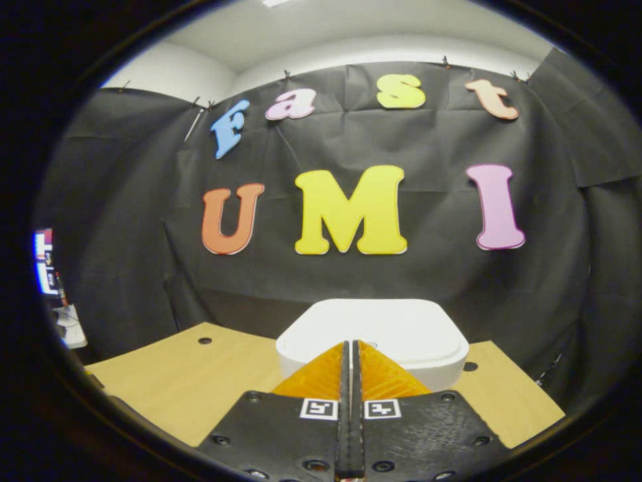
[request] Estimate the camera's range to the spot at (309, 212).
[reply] About 0.686 meters
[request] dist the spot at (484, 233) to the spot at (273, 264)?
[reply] About 0.679 meters
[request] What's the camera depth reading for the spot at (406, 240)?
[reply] About 0.586 meters
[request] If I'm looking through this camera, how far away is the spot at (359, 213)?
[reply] About 0.633 meters
